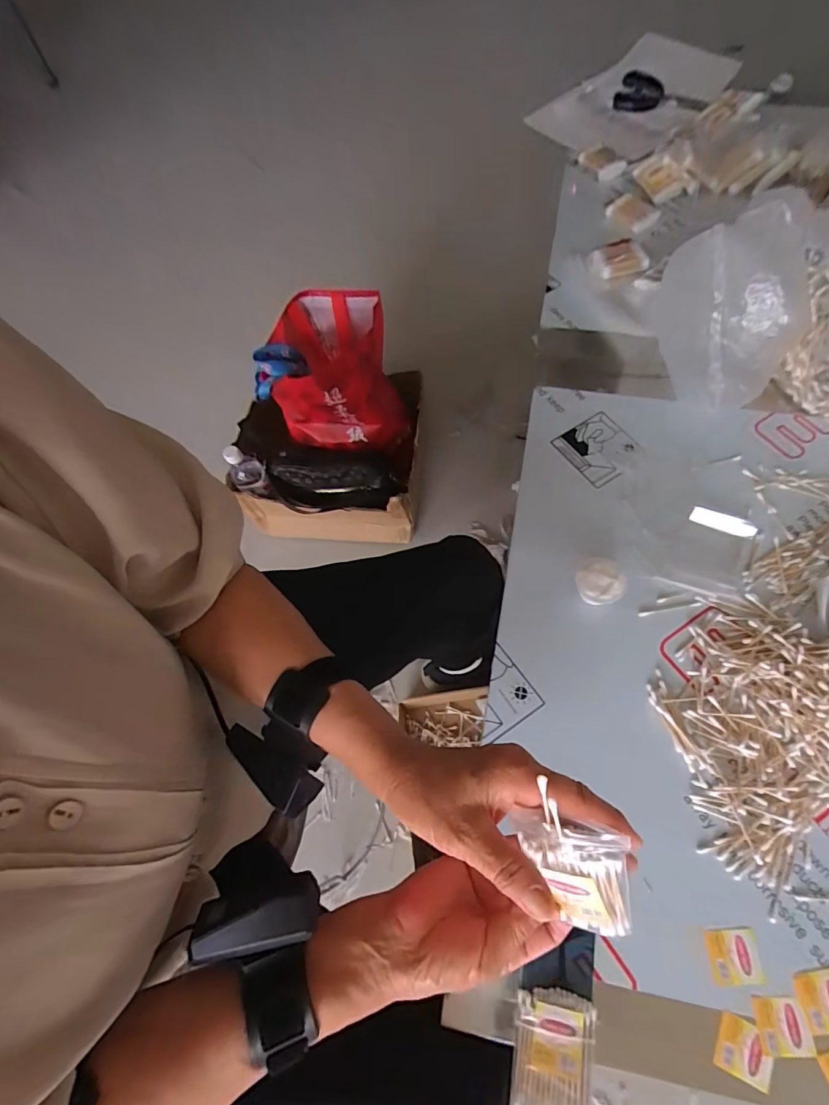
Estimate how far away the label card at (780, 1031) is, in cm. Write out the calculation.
Edges: (753, 997), (816, 1056)
Actual size ≈ 7.2 cm
Size in pixels = √((816 − 753)² + (1056 − 997)²) = 86 px
Focal length ≈ 460 px
Depth = focal length × actual size ÷ size in pixels = 460 × 7.2 ÷ 86 = 38.5 cm
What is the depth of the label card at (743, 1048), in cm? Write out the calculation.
Edges: (723, 1013), (767, 1094)
Actual size ≈ 7.5 cm
Size in pixels = √((767 − 723)² + (1094 − 1013)²) = 92 px
Depth = focal length × actual size ÷ size in pixels = 460 × 7.5 ÷ 92 = 37.5 cm
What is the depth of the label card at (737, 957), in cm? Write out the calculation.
Edges: (707, 957), (758, 957)
Actual size ≈ 4.4 cm
Size in pixels = 758 − 707 = 51 px
Depth = focal length × actual size ÷ size in pixels = 460 × 4.4 ÷ 51 = 39.7 cm
